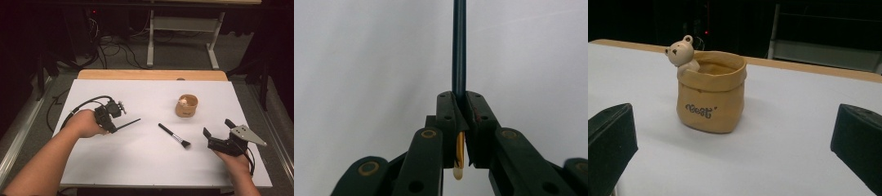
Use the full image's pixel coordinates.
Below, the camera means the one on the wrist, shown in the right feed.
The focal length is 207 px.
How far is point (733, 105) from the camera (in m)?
0.226
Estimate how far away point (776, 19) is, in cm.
148.8
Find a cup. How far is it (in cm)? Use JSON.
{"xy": [712, 98], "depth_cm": 21.5}
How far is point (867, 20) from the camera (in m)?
1.291
